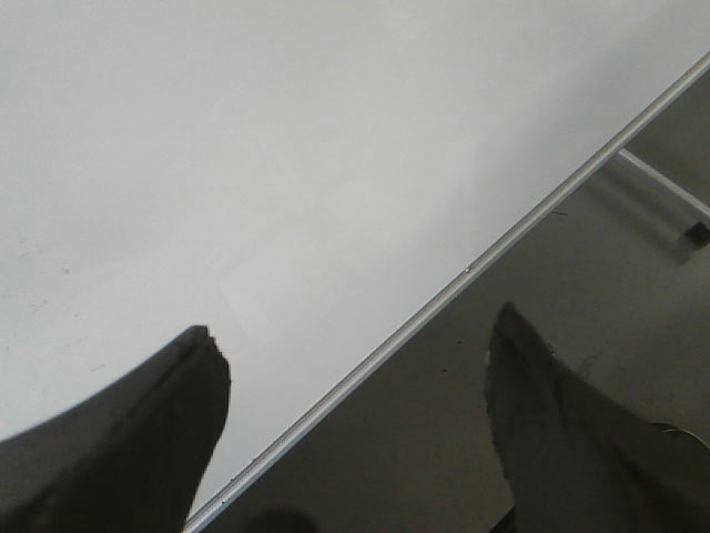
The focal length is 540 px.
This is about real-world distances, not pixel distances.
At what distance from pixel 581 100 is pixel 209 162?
334 mm

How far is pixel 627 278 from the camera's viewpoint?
1182mm

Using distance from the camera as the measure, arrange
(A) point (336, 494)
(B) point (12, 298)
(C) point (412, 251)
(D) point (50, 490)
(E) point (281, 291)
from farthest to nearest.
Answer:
(A) point (336, 494) → (C) point (412, 251) → (E) point (281, 291) → (B) point (12, 298) → (D) point (50, 490)

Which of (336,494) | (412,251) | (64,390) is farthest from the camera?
(336,494)

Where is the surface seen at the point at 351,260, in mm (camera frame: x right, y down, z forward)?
(-4, 14, 424)

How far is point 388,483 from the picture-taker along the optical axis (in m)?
1.059

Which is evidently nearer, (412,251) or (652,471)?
(652,471)

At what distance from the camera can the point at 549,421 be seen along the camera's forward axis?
91mm

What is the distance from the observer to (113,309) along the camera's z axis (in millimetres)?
344

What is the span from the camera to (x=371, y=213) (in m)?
0.418

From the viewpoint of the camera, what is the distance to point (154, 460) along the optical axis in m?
0.089

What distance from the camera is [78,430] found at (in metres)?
0.078

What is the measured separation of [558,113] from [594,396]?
435 mm

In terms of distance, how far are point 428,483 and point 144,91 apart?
3.136 feet

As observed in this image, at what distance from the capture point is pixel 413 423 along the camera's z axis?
110.3 cm

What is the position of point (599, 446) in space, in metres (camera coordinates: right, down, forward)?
(0.034, 0.029, 0.077)

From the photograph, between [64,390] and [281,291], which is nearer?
[64,390]

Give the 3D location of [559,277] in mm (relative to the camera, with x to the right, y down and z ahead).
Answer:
(446, 77, 1197)

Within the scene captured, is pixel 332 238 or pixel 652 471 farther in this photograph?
pixel 332 238

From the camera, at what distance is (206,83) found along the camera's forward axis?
32.6cm

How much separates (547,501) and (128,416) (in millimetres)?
69

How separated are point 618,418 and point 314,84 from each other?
31.4 cm

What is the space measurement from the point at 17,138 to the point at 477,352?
100.5cm
